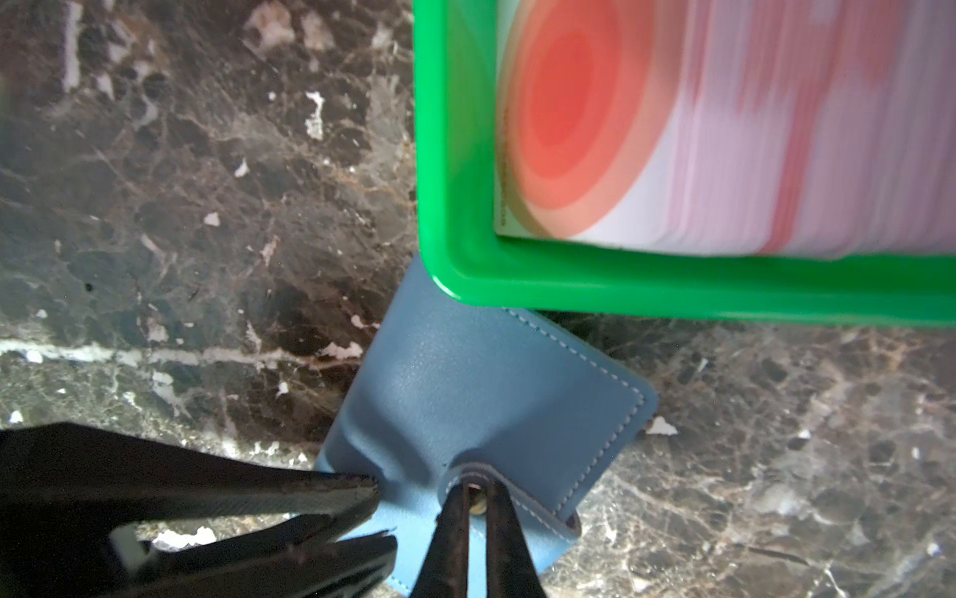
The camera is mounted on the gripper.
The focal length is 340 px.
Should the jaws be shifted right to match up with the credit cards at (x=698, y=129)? yes
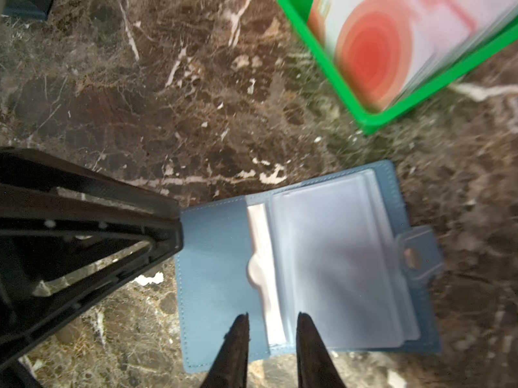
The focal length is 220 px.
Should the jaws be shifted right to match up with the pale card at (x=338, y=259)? yes
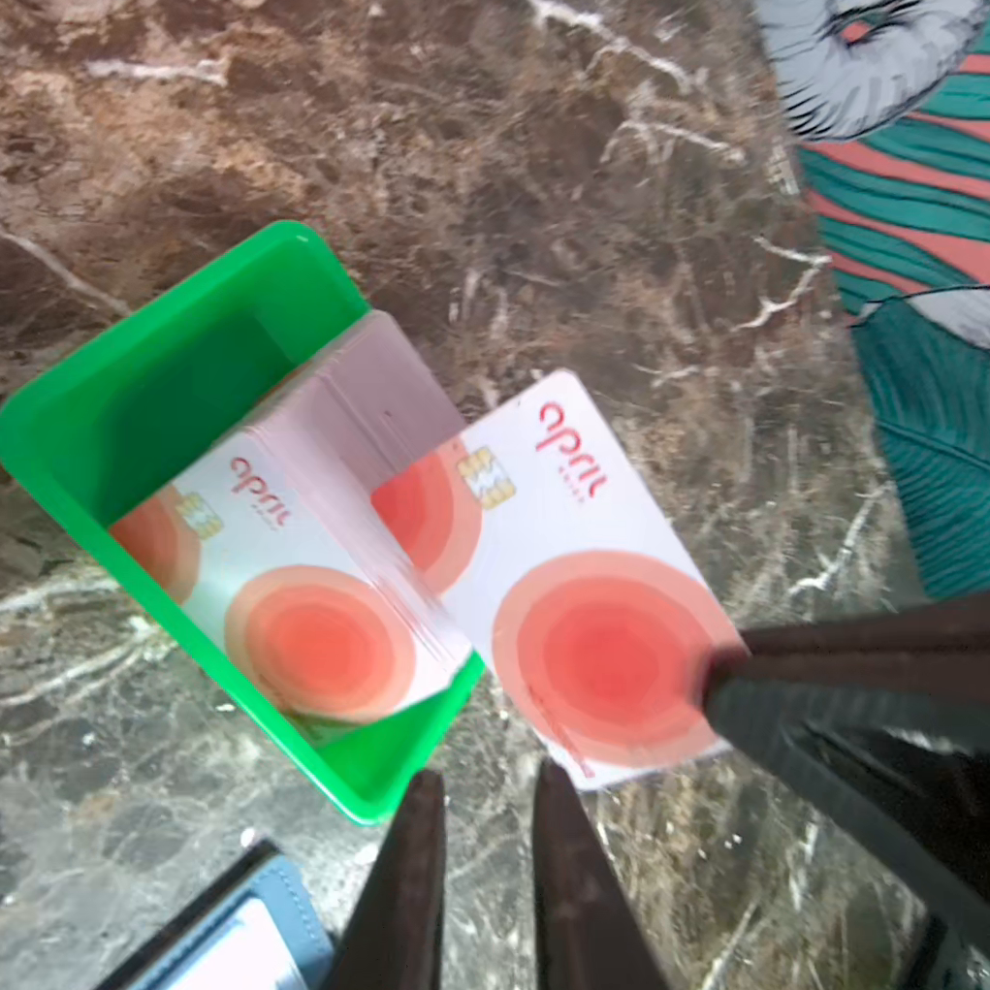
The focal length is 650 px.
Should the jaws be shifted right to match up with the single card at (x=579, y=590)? yes
